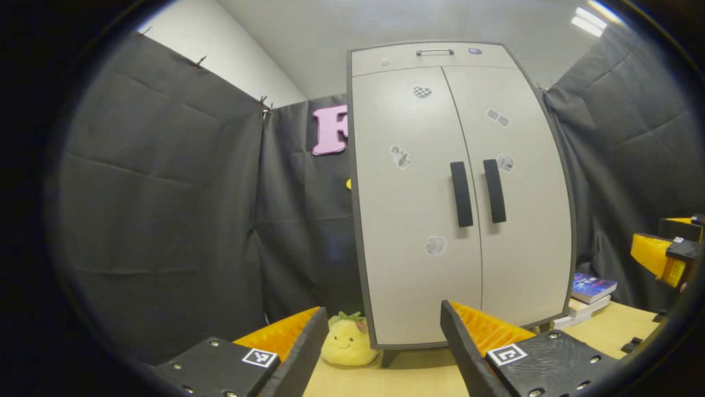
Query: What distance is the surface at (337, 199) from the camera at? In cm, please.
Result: 122.9 cm
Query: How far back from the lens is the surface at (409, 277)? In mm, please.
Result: 479 mm
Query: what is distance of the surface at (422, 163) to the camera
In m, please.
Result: 0.504 m
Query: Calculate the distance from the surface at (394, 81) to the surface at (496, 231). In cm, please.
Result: 55.0 cm
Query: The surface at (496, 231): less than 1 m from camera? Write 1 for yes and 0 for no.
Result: 1
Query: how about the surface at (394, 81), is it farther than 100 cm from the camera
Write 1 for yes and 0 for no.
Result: 0
